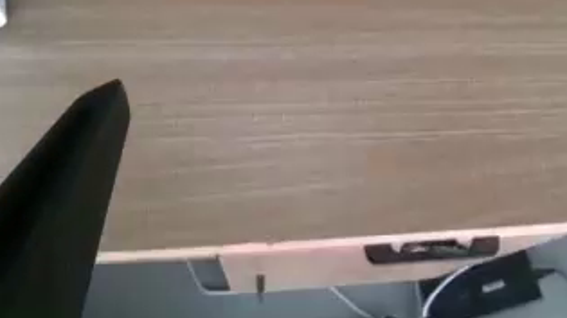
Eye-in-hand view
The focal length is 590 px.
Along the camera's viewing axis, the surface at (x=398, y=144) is 381 millimeters out.
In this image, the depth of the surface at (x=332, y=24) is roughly 404 millimeters.
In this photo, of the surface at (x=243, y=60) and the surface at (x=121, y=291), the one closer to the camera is the surface at (x=243, y=60).
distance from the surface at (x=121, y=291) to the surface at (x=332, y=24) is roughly 744 millimeters
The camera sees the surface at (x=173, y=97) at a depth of 376 millimeters.
